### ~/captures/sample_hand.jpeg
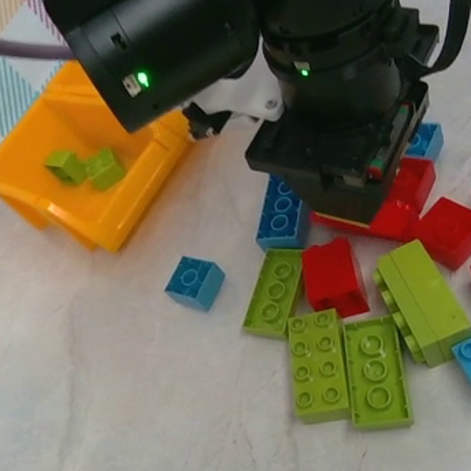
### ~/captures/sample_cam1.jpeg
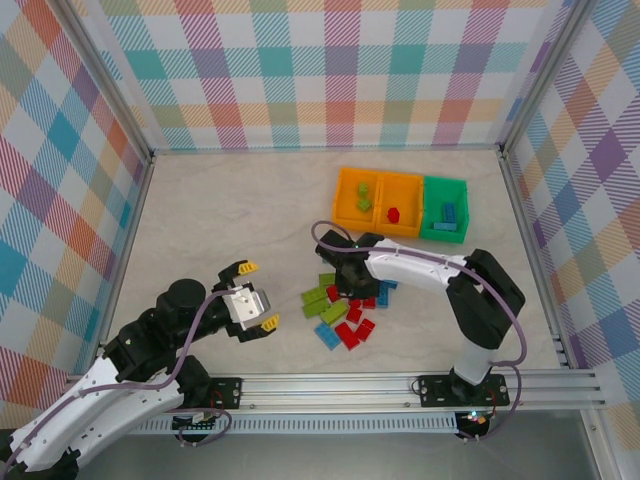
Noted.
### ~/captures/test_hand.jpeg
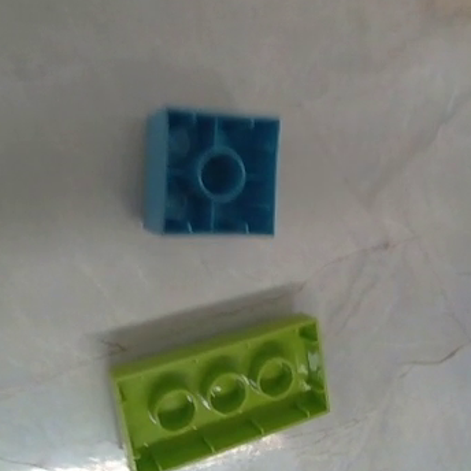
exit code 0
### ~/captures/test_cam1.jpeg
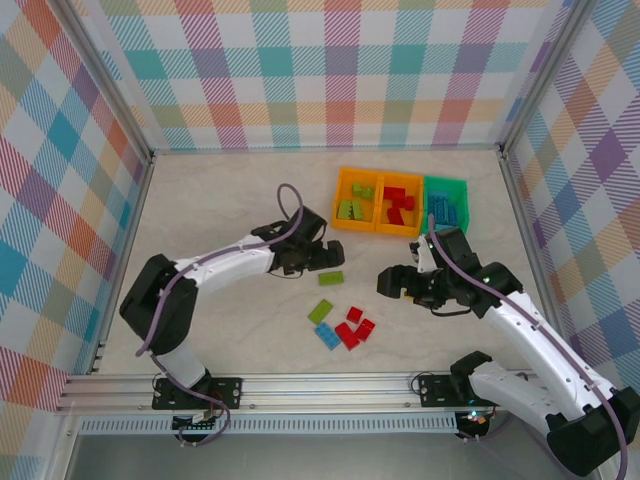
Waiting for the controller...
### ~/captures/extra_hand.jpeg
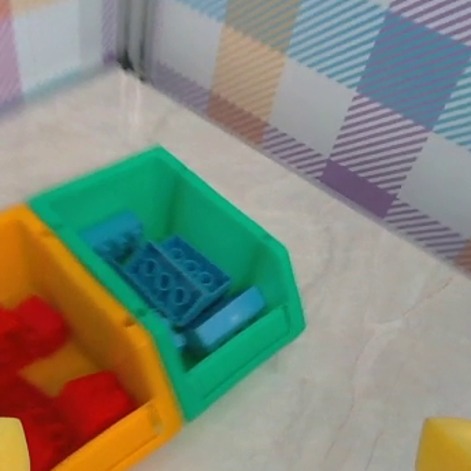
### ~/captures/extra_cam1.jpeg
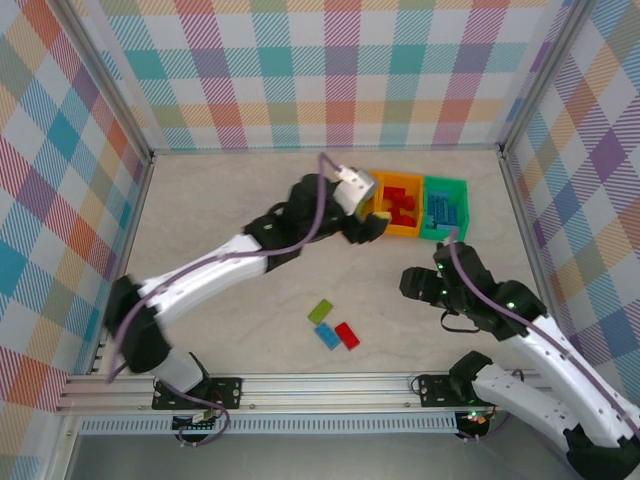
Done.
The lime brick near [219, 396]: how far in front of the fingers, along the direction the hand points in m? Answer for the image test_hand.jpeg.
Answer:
Approx. 0.057 meters.
